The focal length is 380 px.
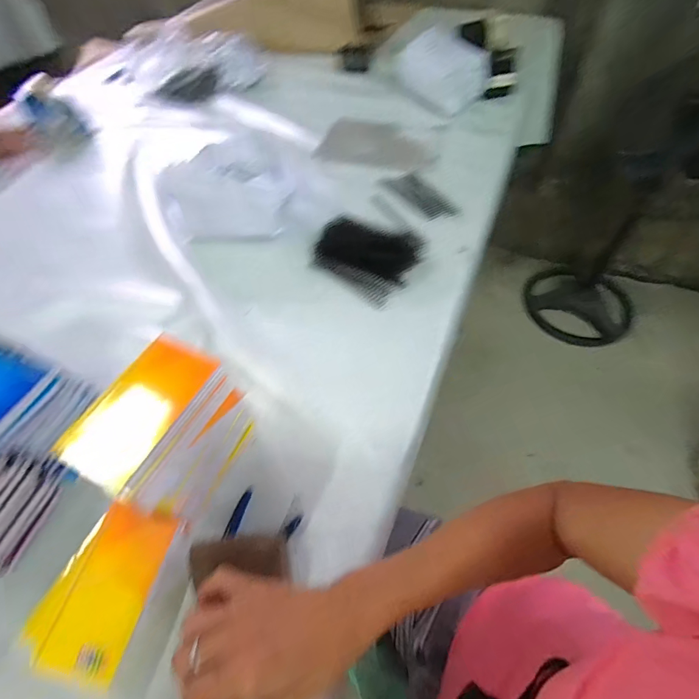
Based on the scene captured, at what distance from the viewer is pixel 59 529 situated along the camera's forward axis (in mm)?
436

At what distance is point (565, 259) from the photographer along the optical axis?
5.592 ft

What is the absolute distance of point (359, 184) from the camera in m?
0.734

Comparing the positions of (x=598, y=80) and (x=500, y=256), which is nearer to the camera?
(x=598, y=80)

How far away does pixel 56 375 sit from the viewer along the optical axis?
0.430 metres

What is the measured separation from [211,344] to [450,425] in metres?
1.202

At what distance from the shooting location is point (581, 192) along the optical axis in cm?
153.9

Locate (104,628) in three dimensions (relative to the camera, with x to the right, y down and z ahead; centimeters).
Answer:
(-22.5, 25.6, 34.5)

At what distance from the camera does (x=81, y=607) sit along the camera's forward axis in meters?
0.350

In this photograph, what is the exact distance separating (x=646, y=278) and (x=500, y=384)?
816 millimetres

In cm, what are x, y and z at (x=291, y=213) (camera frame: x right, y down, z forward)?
(-10.0, -23.7, 65.6)

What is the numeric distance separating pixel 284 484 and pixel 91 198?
0.750 meters

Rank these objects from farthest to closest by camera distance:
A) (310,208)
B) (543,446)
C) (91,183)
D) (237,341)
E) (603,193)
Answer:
(543,446)
(603,193)
(91,183)
(310,208)
(237,341)

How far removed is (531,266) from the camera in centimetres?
172.4

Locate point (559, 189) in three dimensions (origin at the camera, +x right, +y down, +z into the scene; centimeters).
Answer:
(89.6, -68.5, 160.7)

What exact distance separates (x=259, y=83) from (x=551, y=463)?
175.3cm

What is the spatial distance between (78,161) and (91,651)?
3.226ft

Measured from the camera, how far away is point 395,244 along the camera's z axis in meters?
0.629

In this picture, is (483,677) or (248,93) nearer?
(483,677)

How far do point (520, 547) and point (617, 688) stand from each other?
0.113m

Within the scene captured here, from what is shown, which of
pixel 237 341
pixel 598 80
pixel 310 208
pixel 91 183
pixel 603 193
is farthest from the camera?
pixel 603 193

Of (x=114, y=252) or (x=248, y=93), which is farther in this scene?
(x=248, y=93)

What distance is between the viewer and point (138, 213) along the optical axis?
757 millimetres
